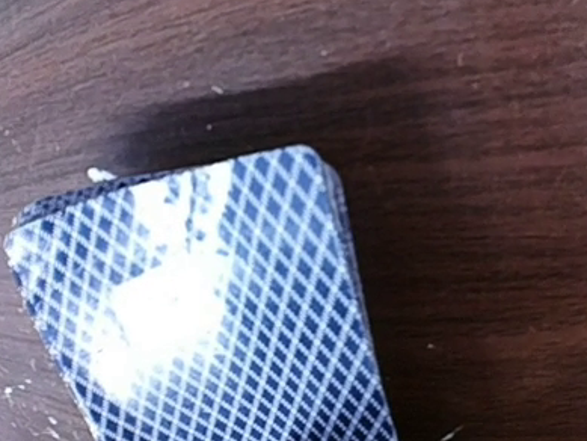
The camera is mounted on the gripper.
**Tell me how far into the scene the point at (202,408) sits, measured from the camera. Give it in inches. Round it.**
4 inches

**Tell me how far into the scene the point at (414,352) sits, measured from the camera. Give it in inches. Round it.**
4 inches

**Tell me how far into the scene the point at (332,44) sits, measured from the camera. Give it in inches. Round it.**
3 inches

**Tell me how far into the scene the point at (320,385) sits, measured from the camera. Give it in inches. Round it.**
3 inches

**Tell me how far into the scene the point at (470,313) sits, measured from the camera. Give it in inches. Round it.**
3 inches

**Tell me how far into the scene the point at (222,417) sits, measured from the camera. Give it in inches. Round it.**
4 inches

